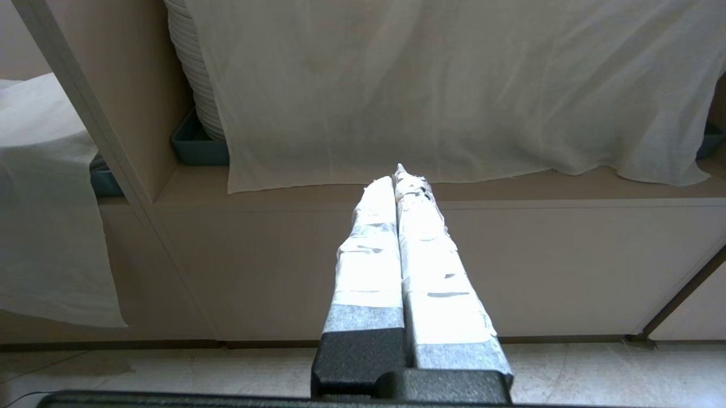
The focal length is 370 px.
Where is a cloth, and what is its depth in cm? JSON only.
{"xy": [57, 279], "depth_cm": 51.1}
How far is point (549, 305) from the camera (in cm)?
61.7
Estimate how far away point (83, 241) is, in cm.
48.9
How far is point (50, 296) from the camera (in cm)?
52.3
